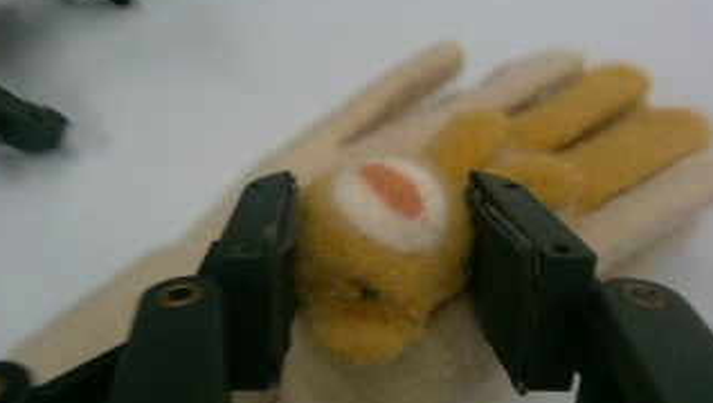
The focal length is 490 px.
### I want to know how far point (259, 361) is from the camera.
2.9in

### Depth estimate for point (138, 104), please.
8.2in

### Say the depth of point (266, 109).
7.9in

